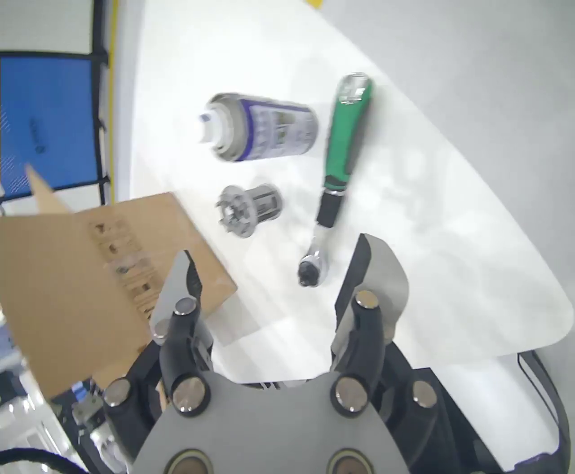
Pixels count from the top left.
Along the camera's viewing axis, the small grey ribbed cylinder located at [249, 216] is 226 millimetres out.
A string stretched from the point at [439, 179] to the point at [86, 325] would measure 399 millimetres.
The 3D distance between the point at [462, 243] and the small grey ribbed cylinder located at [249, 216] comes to 189 millimetres.
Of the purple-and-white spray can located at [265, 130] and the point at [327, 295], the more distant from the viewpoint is the point at [327, 295].
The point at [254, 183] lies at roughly 285 millimetres from the camera.
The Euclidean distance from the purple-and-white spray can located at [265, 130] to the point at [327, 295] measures 206 millimetres.
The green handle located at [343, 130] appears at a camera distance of 170 millimetres.
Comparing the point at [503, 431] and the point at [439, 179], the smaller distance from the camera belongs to the point at [439, 179].
